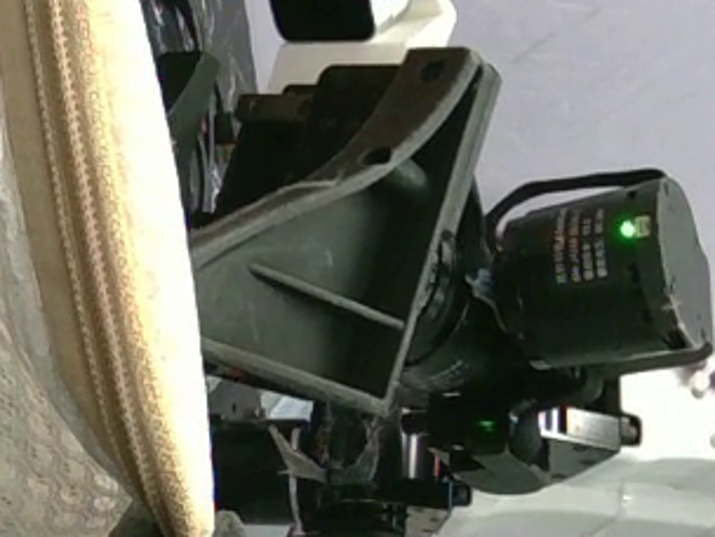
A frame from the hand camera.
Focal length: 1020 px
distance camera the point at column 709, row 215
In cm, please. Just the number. 77.3
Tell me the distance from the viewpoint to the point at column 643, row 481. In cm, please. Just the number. 49.1
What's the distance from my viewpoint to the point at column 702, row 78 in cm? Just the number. 74.9
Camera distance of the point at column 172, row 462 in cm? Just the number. 11.3
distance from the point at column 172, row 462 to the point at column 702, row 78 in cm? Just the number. 69.9
